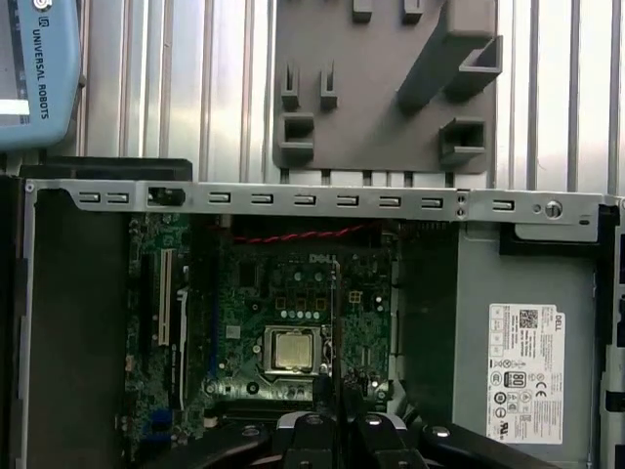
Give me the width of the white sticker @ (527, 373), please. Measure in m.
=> That'd be about 0.042 m.
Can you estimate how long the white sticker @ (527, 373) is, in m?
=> 0.077 m, roughly.
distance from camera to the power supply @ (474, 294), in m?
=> It's roughly 0.214 m from the lens.
